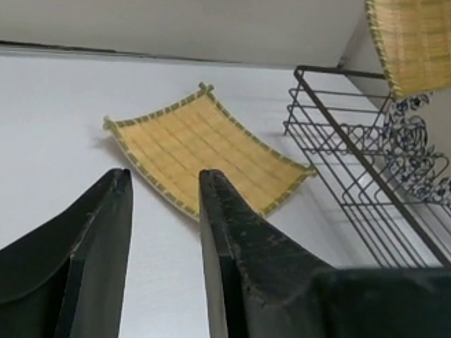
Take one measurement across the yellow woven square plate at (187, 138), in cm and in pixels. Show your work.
Real span ≈ 21.0 cm
Edges: (152, 112), (272, 211)
Span in the image = √((272 − 152)² + (211 − 112)²) = 156 px
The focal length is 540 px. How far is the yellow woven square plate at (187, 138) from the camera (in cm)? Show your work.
Distance = focal length × real span ÷ span in the image = 540 × 21.0 ÷ 156 = 72.7 cm
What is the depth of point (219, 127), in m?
0.780
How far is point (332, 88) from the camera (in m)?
1.031
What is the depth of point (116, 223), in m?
0.121
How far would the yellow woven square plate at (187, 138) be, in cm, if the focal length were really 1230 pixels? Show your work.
Distance = focal length × real span ÷ span in the image = 1230 × 21.0 ÷ 156 = 165.6 cm
